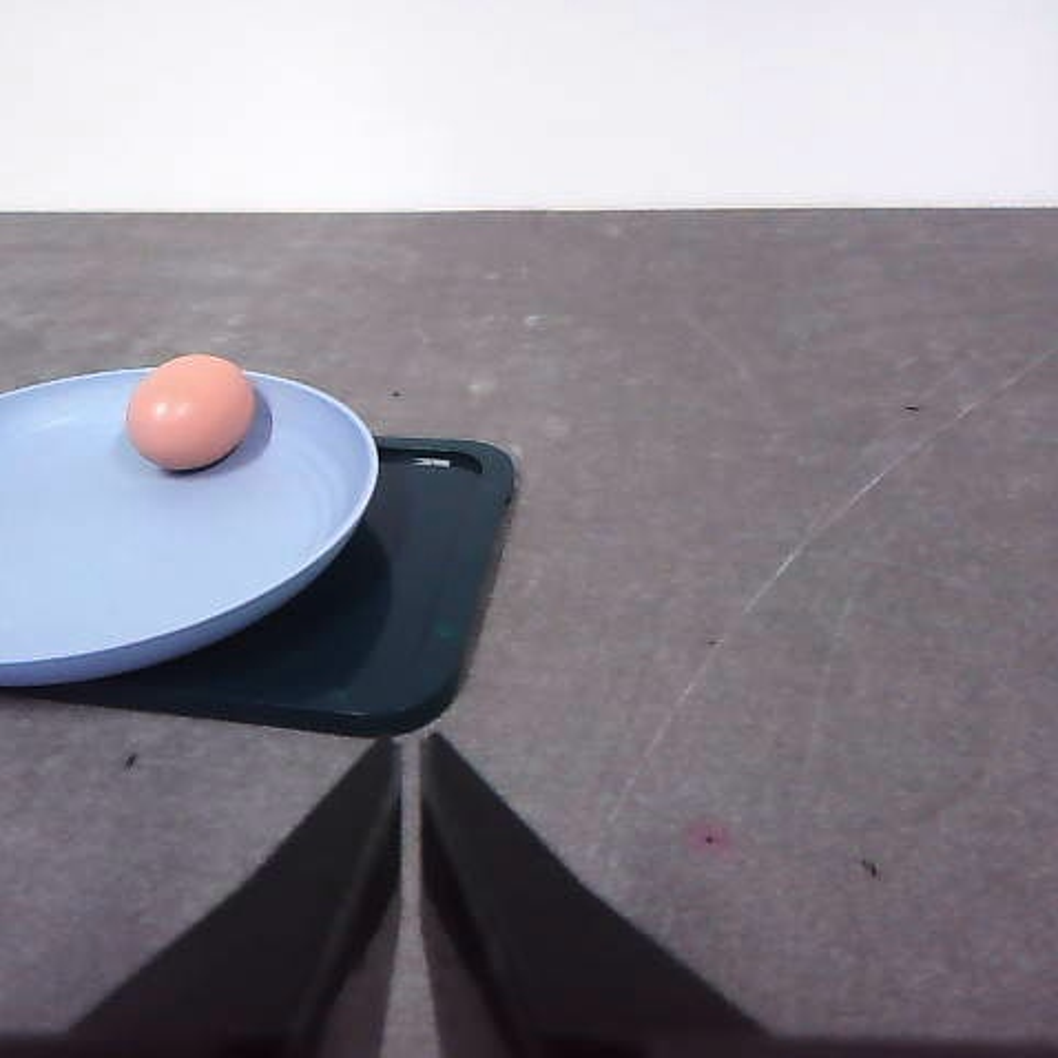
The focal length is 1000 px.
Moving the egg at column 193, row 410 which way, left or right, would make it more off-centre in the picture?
left

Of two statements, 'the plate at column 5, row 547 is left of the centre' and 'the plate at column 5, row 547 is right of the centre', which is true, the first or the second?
the first

